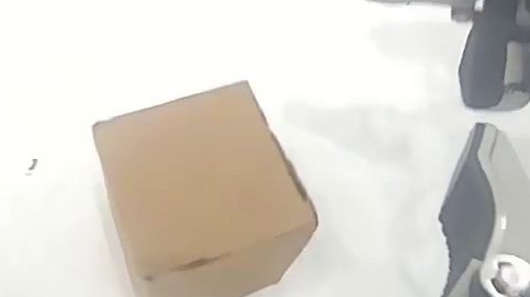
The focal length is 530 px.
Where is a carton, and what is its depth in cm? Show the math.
Position in the image: (200, 195)
Edges: (116, 231), (298, 178)
Apparent size = sqrt((298 - 116)^2 + (231 - 178)^2) = 190 px
Actual size: about 8.3 cm
Distance = focal length * actual size / apparent size = 530 * 8.3 / 190 = 23.2 cm
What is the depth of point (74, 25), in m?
0.385
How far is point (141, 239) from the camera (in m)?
0.218
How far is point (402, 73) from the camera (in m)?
0.389
